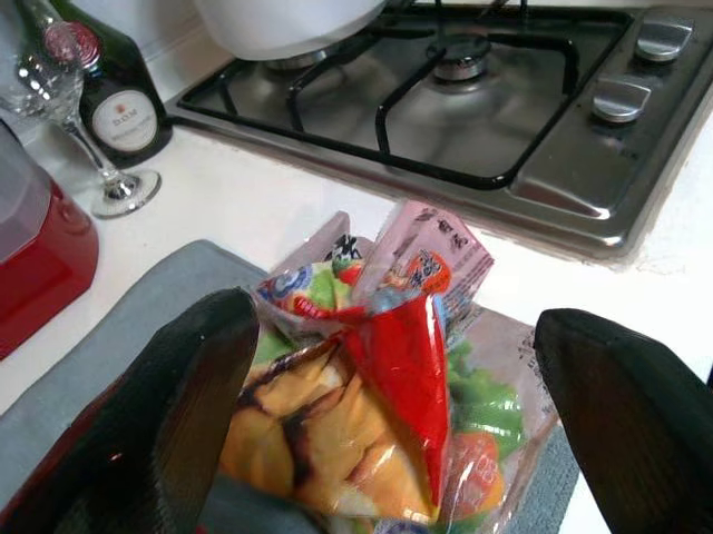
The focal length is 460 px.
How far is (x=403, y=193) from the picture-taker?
321mm

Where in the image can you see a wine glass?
(60, 89)

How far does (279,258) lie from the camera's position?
317 millimetres

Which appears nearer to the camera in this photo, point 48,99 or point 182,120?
point 48,99

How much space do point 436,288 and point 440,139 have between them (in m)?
0.19

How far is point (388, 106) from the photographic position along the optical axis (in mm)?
369

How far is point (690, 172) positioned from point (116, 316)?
1.232ft

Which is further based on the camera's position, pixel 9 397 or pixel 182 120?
pixel 182 120

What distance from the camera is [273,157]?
38.9 centimetres

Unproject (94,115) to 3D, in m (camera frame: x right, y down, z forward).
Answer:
(-0.220, -0.123, 0.371)

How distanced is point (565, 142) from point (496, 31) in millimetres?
175

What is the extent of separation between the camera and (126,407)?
0.198 ft

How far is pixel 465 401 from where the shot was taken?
165mm

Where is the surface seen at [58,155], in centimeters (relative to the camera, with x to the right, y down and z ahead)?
(-29.7, -10.7, 44.2)

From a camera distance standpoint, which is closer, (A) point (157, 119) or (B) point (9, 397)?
(B) point (9, 397)

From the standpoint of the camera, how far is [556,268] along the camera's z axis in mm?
253

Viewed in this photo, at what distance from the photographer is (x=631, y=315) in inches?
9.01

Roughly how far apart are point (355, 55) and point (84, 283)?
0.31 m

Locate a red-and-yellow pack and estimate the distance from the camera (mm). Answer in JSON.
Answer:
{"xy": [373, 428], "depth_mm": 147}
